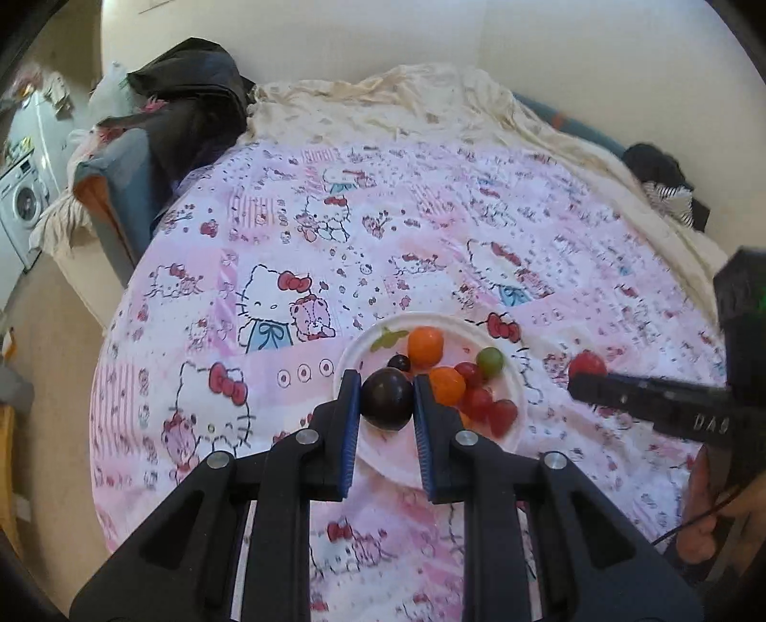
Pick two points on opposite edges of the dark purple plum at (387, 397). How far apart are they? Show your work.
Real span ≈ 2.5 cm
Opposite edges: (386, 430), (388, 367)
Span in pixels = √((388 - 386)² + (430 - 367)²) = 63 px
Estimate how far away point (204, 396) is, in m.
0.233
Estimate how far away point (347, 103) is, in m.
1.045
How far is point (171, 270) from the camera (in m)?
0.298
